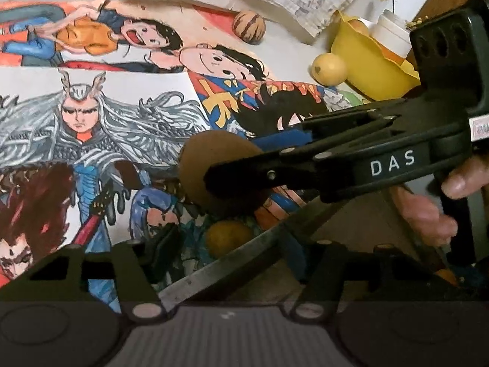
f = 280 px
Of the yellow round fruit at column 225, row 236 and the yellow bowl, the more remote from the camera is the yellow bowl.
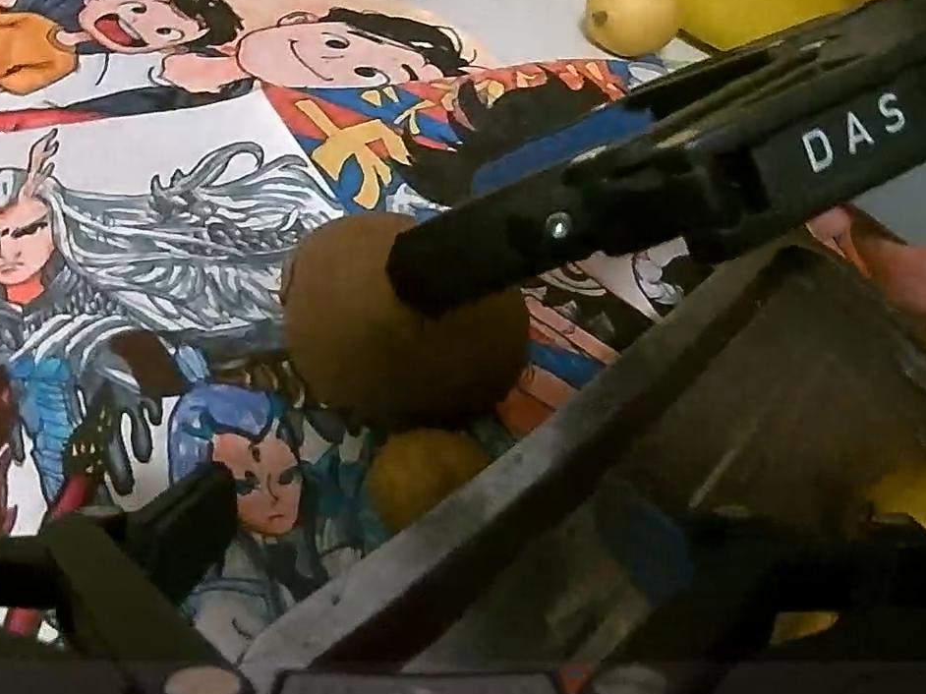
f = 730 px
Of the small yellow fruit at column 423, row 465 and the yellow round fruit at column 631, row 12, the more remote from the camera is the yellow round fruit.
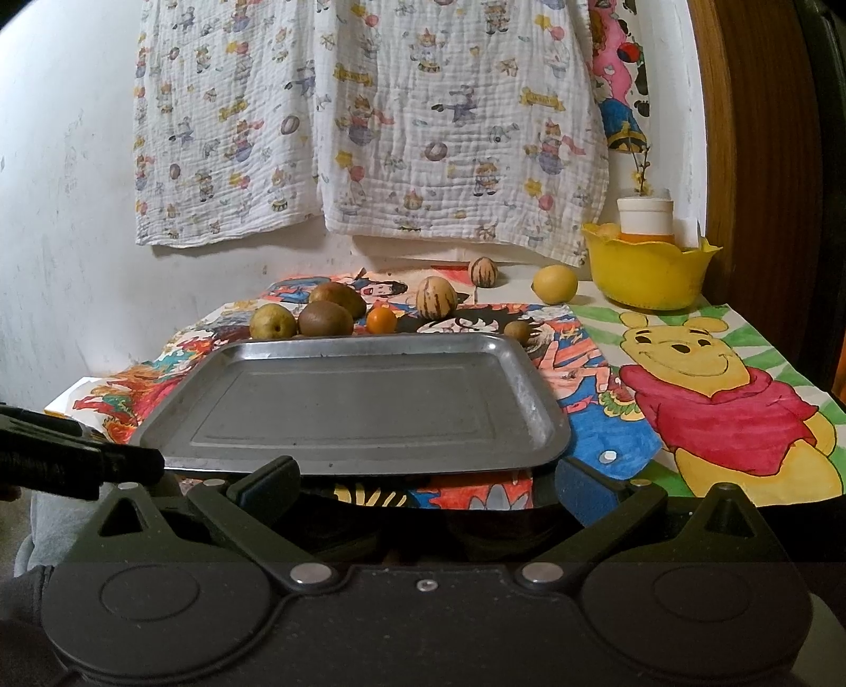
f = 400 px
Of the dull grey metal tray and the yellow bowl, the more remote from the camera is the yellow bowl.
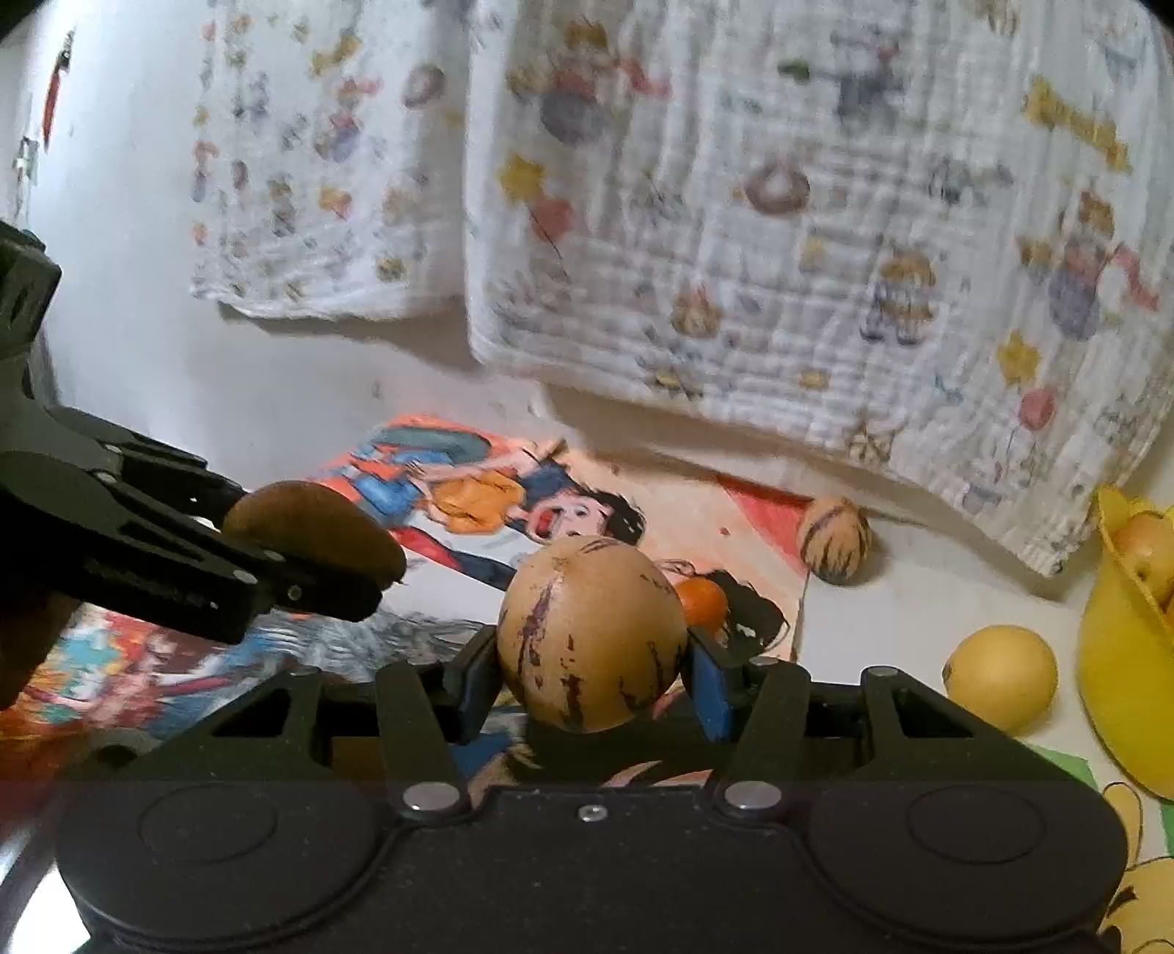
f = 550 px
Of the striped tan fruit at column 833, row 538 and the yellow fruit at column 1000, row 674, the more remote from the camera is the striped tan fruit.
